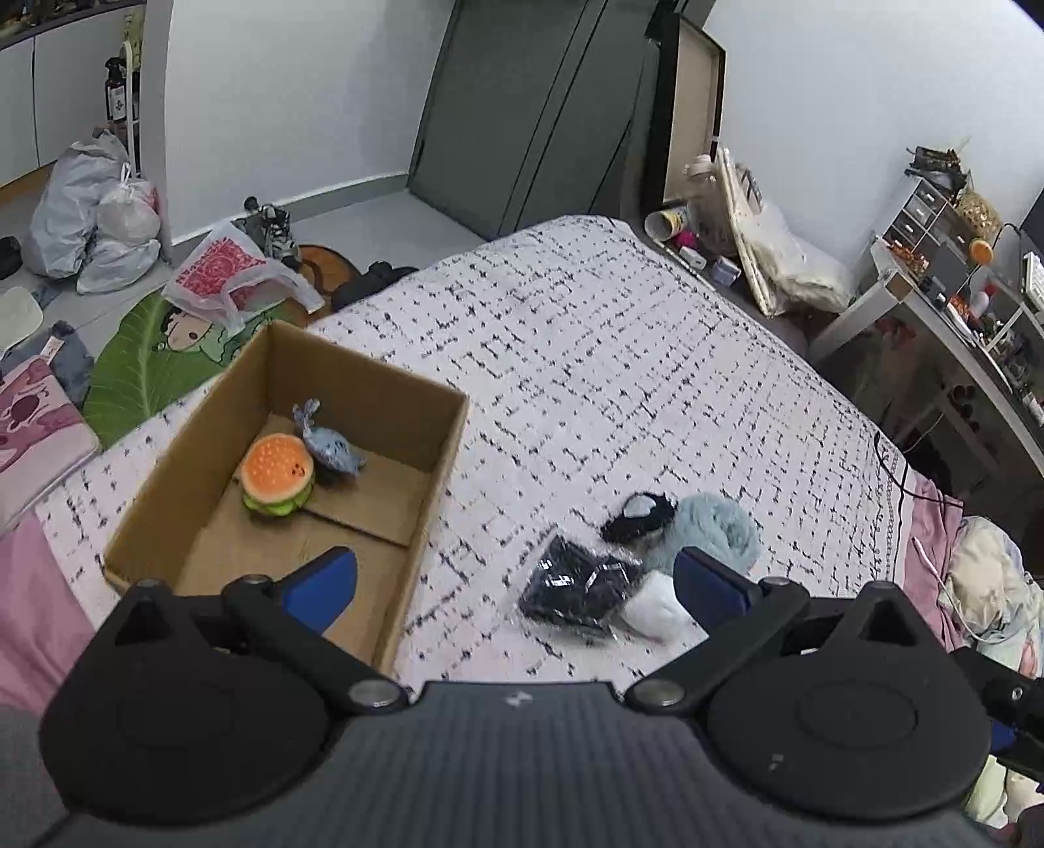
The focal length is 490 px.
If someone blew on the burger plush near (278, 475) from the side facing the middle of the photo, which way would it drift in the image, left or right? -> left
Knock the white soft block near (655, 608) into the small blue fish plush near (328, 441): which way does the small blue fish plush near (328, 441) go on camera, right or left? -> left
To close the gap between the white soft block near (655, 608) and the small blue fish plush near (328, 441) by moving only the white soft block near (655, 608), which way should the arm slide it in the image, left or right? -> left
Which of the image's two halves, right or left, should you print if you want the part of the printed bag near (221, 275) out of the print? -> right
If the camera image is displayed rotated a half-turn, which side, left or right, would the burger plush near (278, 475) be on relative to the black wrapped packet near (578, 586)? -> right
